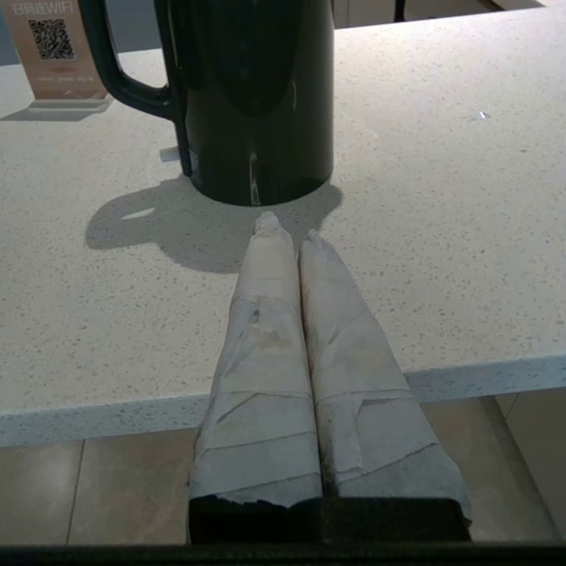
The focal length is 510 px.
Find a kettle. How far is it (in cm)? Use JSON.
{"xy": [250, 94], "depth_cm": 37.7}
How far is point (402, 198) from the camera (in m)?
0.438
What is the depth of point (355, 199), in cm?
44.3
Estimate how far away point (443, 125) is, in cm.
51.8
